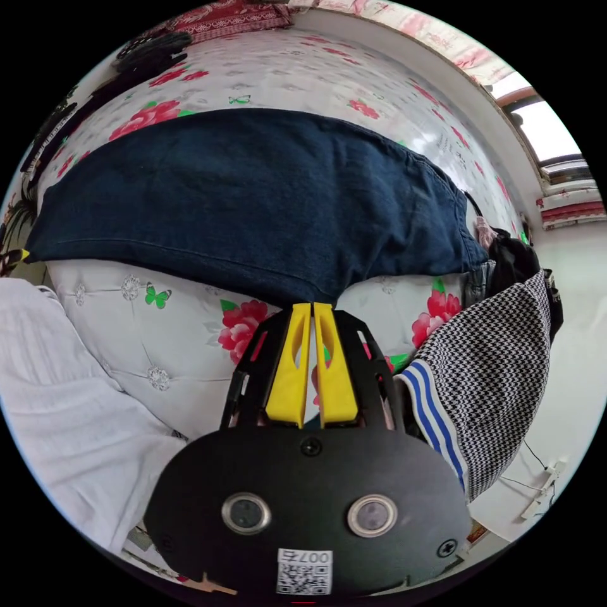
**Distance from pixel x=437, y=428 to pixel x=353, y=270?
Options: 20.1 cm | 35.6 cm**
35.6 cm

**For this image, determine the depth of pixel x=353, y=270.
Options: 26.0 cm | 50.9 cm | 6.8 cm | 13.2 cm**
26.0 cm

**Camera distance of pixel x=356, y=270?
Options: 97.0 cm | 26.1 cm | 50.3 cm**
26.1 cm

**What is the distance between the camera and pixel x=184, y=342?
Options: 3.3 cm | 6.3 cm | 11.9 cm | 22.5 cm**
22.5 cm

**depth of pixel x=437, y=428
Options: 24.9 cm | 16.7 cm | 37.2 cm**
24.9 cm

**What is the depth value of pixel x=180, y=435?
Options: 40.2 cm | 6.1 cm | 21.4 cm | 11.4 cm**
21.4 cm

